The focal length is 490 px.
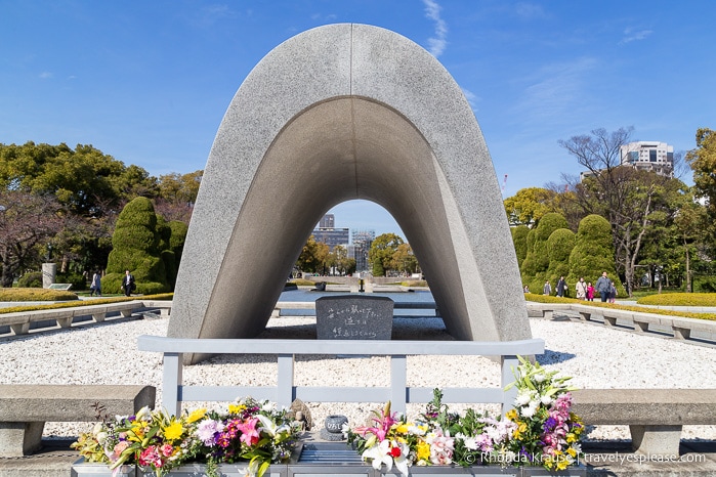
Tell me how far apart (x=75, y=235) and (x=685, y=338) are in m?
27.2

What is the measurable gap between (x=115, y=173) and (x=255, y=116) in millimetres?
32518

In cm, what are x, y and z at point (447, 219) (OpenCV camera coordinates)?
(112, -24, 617)

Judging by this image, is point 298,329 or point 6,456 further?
point 298,329

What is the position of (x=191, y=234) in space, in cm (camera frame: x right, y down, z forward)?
(-197, -4, 577)

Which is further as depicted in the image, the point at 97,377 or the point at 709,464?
the point at 97,377

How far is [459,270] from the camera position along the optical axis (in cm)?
651

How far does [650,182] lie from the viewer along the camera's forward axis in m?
29.3

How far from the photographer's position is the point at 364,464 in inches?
110

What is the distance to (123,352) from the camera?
8438 millimetres

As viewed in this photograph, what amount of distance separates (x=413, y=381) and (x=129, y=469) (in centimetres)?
410

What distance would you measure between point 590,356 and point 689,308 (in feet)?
36.7

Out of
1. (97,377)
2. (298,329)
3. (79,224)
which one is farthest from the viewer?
(79,224)

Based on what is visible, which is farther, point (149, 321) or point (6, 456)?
point (149, 321)

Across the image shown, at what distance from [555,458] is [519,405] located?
321mm

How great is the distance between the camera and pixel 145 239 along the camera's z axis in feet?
71.1

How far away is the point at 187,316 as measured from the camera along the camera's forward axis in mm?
5816

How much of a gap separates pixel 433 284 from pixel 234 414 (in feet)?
25.6

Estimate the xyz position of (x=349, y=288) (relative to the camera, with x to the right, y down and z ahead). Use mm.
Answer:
(-669, 4054, 40000)

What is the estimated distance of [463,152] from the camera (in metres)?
5.60

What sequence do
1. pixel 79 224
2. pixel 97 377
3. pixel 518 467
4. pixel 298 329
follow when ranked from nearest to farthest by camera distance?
pixel 518 467 → pixel 97 377 → pixel 298 329 → pixel 79 224

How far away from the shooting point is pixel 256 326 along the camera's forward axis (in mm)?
9258

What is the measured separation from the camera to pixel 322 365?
719 cm
